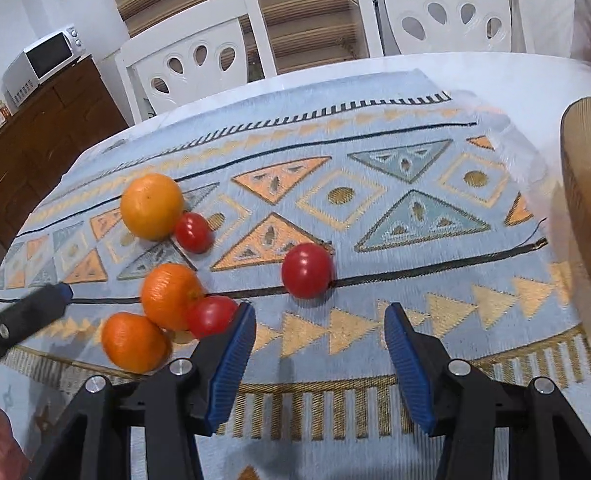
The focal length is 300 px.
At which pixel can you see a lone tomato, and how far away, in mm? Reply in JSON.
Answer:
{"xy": [306, 270], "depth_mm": 160}

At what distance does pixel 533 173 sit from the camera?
172mm

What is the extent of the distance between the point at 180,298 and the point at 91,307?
0.130 m

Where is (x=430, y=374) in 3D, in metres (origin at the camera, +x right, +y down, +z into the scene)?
(0.037, 0.038, 0.072)

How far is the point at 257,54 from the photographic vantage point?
21.63 inches

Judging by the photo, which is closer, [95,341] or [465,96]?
[95,341]

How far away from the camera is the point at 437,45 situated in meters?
0.438

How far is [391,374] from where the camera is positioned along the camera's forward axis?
0.132m

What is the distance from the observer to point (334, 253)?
18.5 cm

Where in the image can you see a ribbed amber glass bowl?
(582, 225)

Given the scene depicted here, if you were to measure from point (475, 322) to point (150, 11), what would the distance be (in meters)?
1.964

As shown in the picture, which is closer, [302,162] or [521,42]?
[302,162]

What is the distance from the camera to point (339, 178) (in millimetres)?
218

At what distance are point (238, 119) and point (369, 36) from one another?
0.315m

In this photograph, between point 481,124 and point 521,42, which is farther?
point 521,42

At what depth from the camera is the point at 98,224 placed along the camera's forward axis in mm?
289

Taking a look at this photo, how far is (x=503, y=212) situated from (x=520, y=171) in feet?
0.158

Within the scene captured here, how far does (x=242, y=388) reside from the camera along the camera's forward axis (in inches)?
5.85

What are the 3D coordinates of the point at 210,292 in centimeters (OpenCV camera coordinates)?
(-5.7, 3.5, 19.6)
